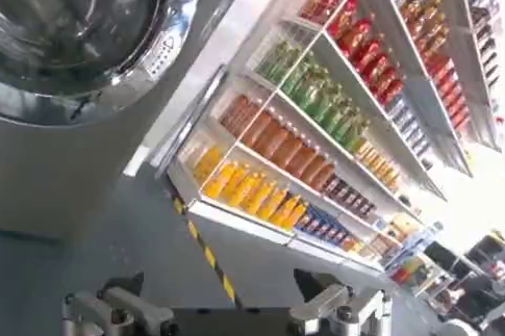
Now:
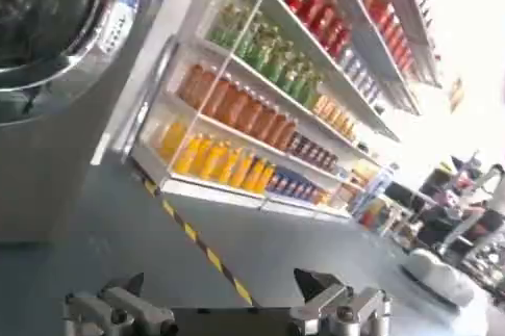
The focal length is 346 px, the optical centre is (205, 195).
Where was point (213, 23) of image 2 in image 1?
[265, 57]
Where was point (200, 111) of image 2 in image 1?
[239, 140]
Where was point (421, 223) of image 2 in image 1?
[462, 291]
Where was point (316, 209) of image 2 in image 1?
[345, 256]
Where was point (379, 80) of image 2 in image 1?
[430, 134]
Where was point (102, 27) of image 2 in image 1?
[152, 48]
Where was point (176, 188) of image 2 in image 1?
[203, 211]
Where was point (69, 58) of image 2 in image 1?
[120, 73]
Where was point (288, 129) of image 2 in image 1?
[327, 170]
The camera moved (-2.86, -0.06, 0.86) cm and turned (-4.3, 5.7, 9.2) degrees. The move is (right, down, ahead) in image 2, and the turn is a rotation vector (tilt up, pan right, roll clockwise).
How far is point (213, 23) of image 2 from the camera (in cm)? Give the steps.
Match in image 1: (265, 57)
Lens distortion: small
With the camera's turn undone = (265, 57) rotated by (4.3, -5.7, -9.2) degrees = (206, 22)
Parallax in x = 206 - 213 = -7 px, too small to triangulate
Depth ≈ 155.8 cm
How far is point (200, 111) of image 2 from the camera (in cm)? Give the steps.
Match in image 1: (239, 140)
Lens distortion: small
With the camera's turn undone = (239, 140) rotated by (4.3, -5.7, -9.2) degrees = (193, 111)
Parallax in x = 193 - 200 = -7 px, too small to triangulate
Depth ≈ 159.8 cm
